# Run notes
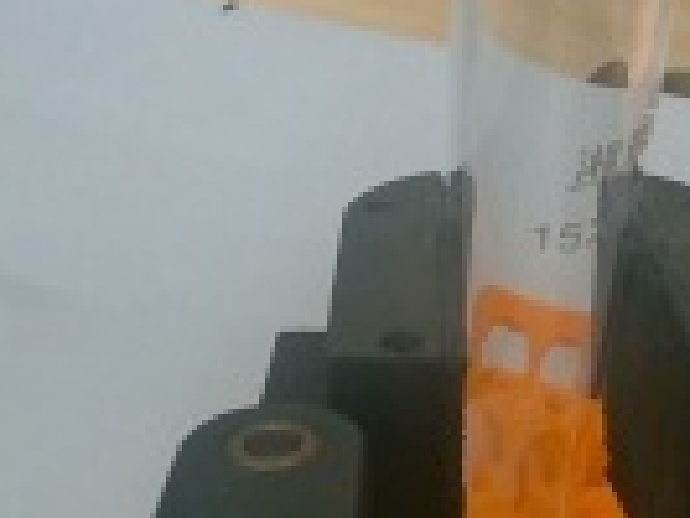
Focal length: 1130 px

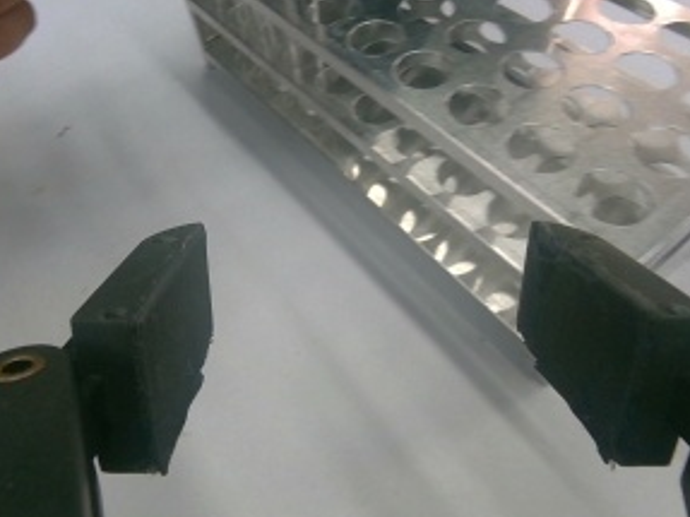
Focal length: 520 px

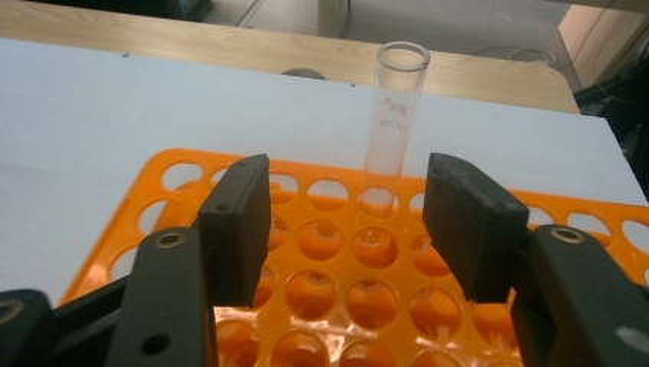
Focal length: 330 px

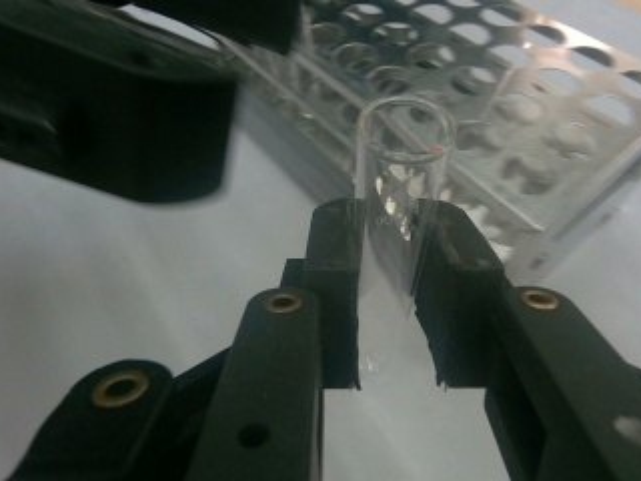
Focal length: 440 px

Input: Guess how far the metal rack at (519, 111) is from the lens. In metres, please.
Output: 0.158 metres
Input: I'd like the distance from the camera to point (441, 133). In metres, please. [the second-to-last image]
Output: 0.241 metres
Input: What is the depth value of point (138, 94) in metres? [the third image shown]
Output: 0.260 metres
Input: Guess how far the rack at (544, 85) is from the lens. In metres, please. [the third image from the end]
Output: 0.158 metres
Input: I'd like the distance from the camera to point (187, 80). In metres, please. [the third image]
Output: 0.272 metres
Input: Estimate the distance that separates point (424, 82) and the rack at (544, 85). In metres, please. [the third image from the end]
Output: 0.036 metres
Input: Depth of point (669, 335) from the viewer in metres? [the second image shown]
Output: 0.073 metres
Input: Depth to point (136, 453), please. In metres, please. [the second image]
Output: 0.072 metres
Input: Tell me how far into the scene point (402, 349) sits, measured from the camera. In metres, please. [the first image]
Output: 0.079 metres
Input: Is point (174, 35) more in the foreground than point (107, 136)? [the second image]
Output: no
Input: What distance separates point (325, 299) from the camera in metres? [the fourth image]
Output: 0.078 metres
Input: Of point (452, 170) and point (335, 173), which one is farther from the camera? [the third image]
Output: point (335, 173)
